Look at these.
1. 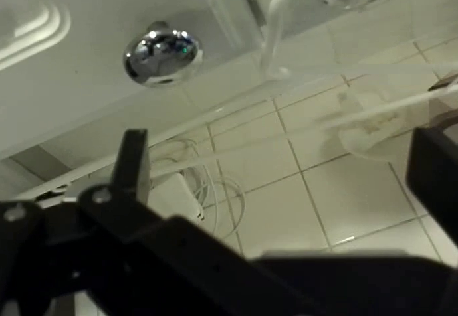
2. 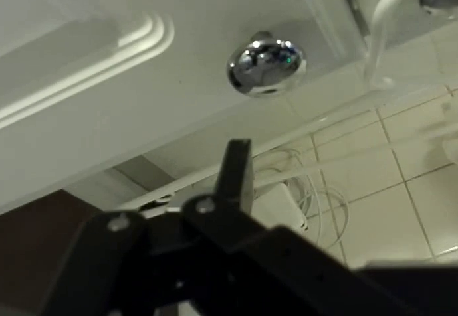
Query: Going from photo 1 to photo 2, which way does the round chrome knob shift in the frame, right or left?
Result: Right.
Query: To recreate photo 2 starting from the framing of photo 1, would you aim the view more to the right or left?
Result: Left.
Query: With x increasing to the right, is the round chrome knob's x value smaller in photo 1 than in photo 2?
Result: Yes.
